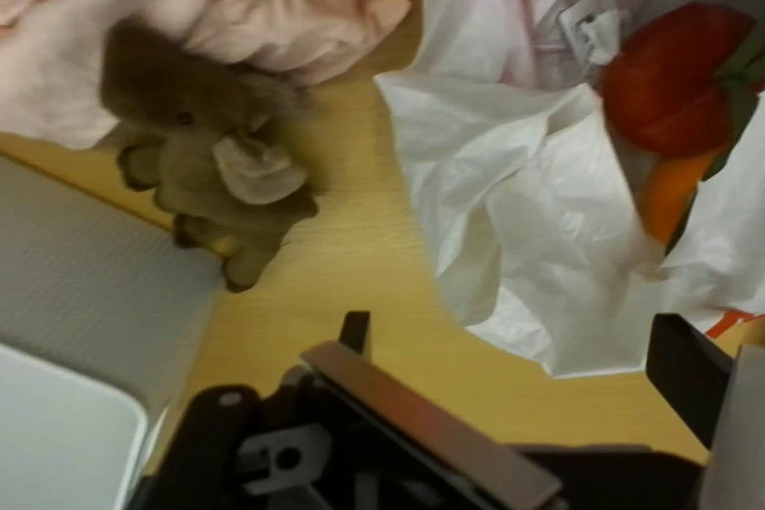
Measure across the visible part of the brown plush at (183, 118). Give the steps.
Actual size ≈ 16.3 cm
Edge pixels: (105, 48), (298, 221)
Size in the image = sqrt((298 - 105)^2 + (221 - 48)^2) = 259 px
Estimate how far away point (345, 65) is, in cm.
33.3
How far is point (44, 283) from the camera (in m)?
0.355
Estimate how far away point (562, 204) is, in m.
0.304
